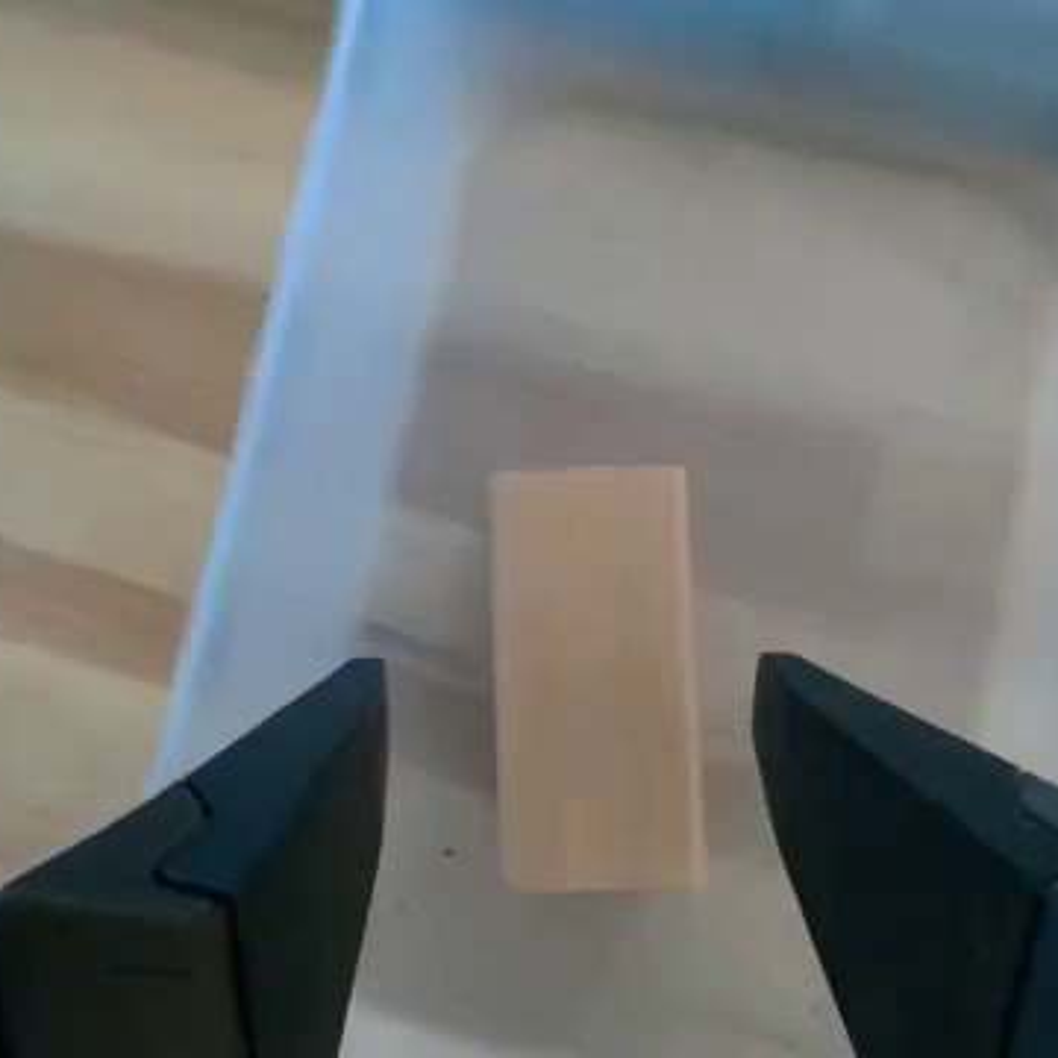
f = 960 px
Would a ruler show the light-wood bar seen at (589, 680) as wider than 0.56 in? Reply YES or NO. YES
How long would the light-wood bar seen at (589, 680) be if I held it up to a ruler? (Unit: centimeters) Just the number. 6
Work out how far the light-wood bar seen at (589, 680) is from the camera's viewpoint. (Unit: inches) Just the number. 6
